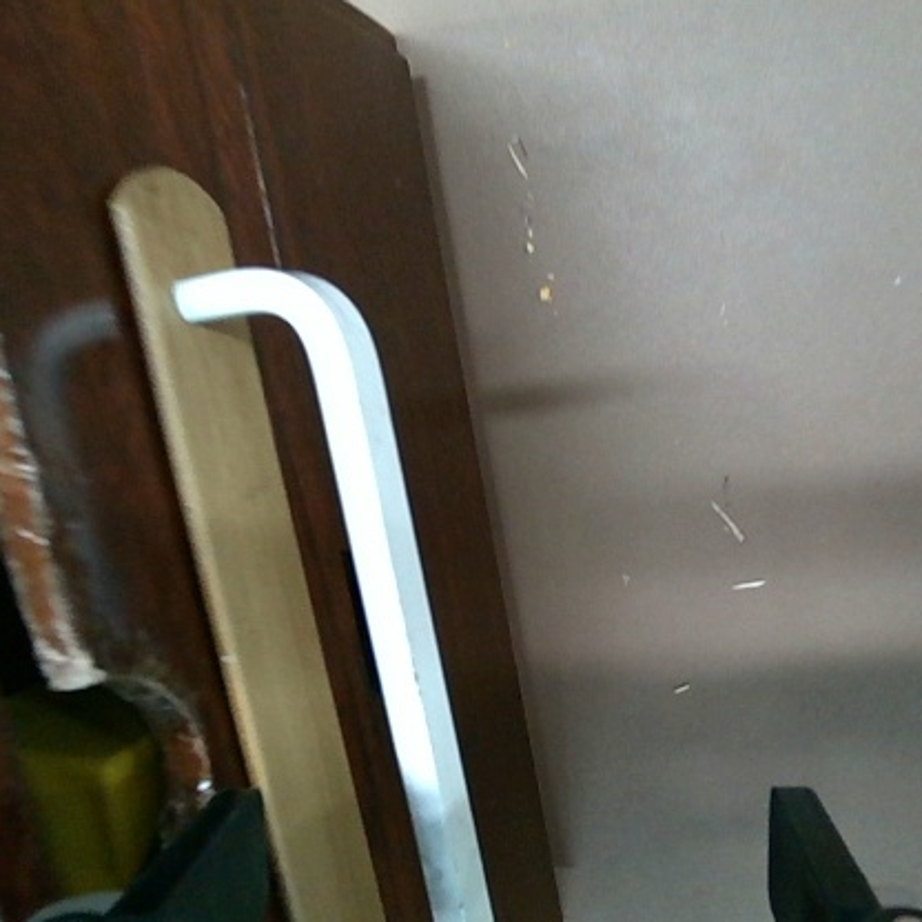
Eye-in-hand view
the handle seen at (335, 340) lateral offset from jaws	left: 3.1 centimeters
